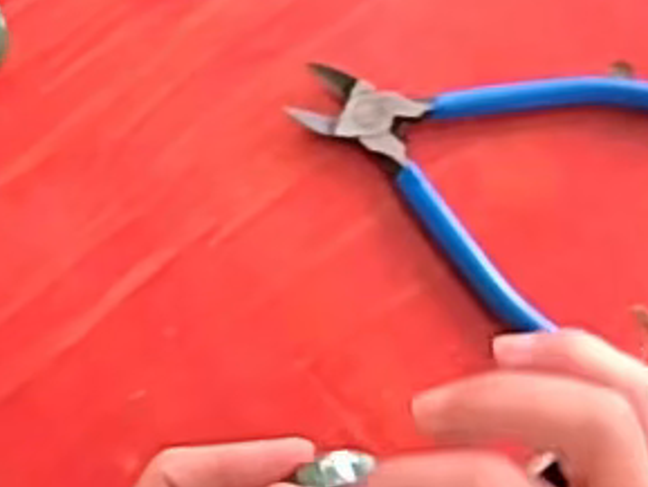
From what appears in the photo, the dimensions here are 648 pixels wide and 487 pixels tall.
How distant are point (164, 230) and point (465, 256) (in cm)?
11.0

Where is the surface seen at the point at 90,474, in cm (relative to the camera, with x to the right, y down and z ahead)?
(-8.3, 8.2, 47.1)

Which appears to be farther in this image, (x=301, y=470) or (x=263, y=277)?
(x=263, y=277)

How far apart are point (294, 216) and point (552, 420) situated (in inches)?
7.34

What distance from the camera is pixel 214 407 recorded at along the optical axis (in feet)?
1.569

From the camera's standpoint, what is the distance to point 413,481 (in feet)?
1.086

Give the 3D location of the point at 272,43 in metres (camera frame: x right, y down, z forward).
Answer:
(-0.019, -0.075, 0.504)

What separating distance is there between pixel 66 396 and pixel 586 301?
0.621ft

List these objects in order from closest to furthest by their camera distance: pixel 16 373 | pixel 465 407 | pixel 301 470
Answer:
pixel 465 407, pixel 301 470, pixel 16 373

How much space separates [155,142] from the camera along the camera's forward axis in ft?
1.637

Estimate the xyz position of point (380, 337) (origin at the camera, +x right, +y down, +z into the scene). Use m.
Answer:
(0.020, 0.034, 0.479)

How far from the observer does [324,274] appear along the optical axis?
485 mm

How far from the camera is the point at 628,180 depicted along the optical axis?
0.497 metres

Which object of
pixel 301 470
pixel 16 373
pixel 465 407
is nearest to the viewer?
pixel 465 407

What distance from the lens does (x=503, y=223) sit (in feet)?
1.613

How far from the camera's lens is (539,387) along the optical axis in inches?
12.90

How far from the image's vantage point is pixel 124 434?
0.475 metres

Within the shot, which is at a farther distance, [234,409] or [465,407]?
[234,409]

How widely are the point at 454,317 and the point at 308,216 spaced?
2.55 inches

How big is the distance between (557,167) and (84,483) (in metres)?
0.207

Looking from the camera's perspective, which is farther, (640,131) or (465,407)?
(640,131)

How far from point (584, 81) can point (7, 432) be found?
246 mm

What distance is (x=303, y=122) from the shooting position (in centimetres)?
49.6
